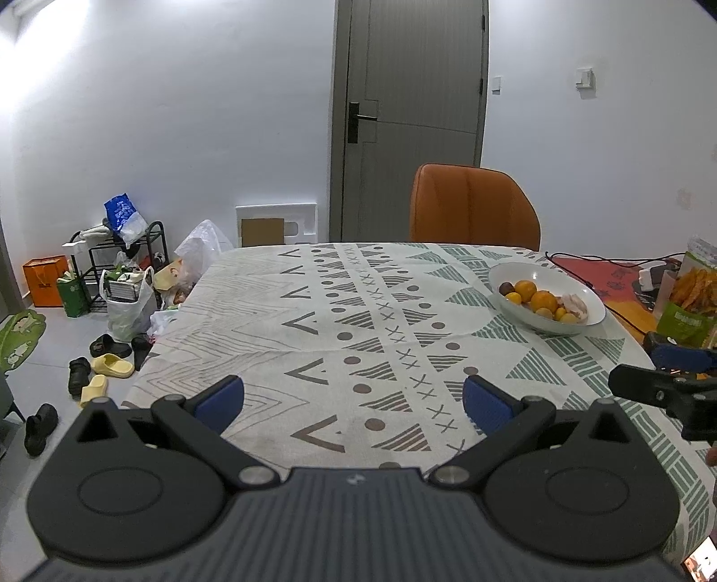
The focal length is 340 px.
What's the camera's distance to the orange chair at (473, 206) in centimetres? 97.1
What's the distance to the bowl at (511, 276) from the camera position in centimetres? 52.4
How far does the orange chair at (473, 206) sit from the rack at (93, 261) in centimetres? 216.5
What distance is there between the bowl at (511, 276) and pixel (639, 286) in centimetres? 46.5
